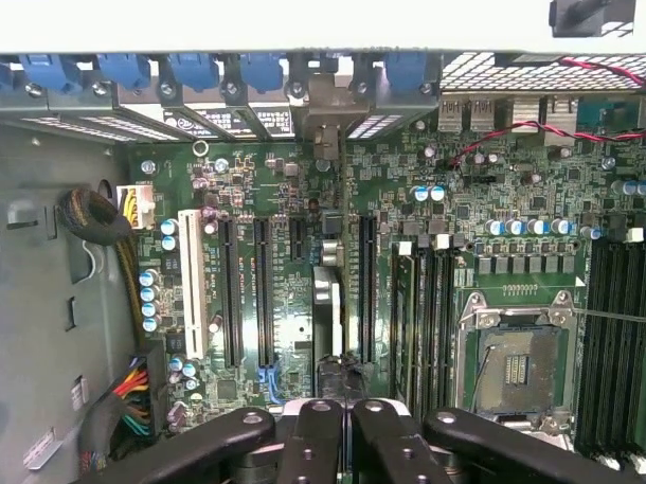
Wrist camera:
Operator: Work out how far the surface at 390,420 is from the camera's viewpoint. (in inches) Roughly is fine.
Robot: ~4in
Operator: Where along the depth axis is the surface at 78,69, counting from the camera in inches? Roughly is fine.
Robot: ~5in
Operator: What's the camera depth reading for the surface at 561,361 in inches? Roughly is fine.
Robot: ~10in
